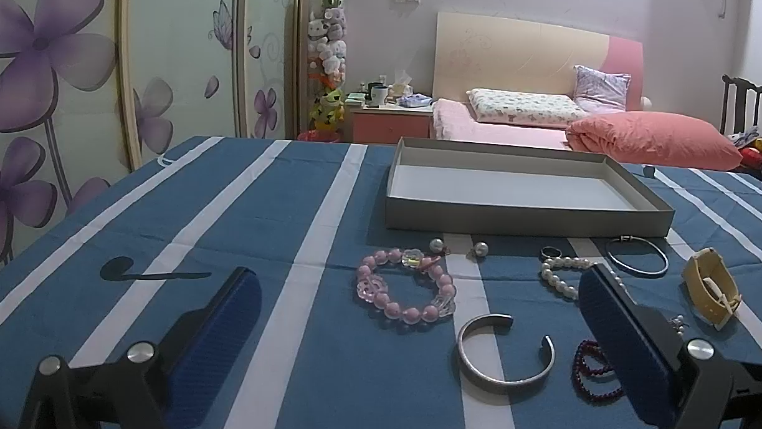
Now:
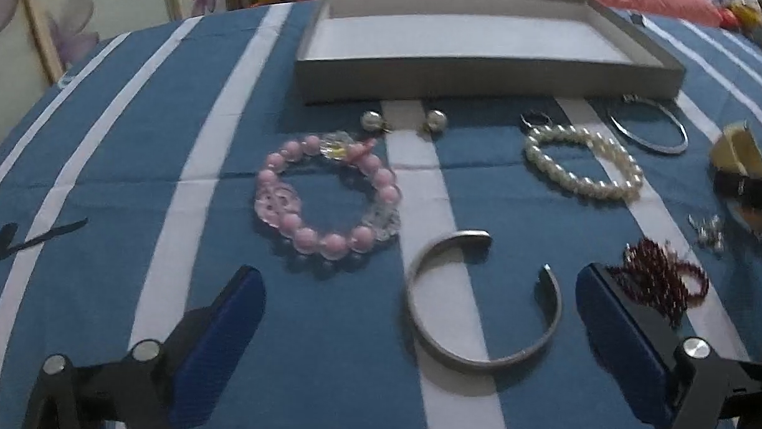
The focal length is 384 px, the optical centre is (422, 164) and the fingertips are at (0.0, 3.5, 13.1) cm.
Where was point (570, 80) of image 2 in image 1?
[581, 224]
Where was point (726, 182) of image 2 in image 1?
[692, 293]
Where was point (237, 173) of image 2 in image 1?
[340, 265]
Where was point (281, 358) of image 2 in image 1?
[372, 374]
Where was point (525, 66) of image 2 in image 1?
[548, 214]
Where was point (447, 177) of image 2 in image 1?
[485, 285]
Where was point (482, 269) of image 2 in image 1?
[505, 337]
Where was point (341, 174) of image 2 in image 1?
[415, 276]
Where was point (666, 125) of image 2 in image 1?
[653, 255]
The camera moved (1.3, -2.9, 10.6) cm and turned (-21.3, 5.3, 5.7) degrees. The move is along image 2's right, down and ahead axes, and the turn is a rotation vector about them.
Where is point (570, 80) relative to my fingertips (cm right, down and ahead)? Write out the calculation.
Same point in image 1: (581, 224)
Lens distortion: too large to triangulate
Depth by eye ≈ 27.1 cm
Right of the camera ≈ 11.2 cm
Down from the camera ≈ -6.4 cm
From the fingertips = (right, down, depth) − fingertips = (11.2, -6.4, 27.1) − (0.0, 3.5, 13.1) = (11.2, -9.9, 14.0) cm
Would the fingertips close on that exact spot? no
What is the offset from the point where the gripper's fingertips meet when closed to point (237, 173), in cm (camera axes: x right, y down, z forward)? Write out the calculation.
Same point in image 1: (340, 265)
Lens distortion: too large to triangulate
Depth by eye ≈ 20.9 cm
Right of the camera ≈ -11.0 cm
Down from the camera ≈ 0.5 cm
From the fingertips = (right, down, depth) − fingertips = (-11.0, 0.5, 20.9) − (0.0, 3.5, 13.1) = (-11.0, -3.0, 7.8) cm
Would the fingertips close on that exact spot? no
